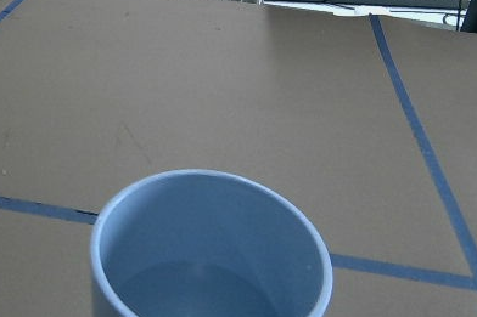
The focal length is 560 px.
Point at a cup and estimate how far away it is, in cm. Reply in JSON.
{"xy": [211, 270], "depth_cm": 23.5}
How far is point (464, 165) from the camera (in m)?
0.419
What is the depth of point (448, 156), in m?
0.429
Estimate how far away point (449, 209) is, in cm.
37.3
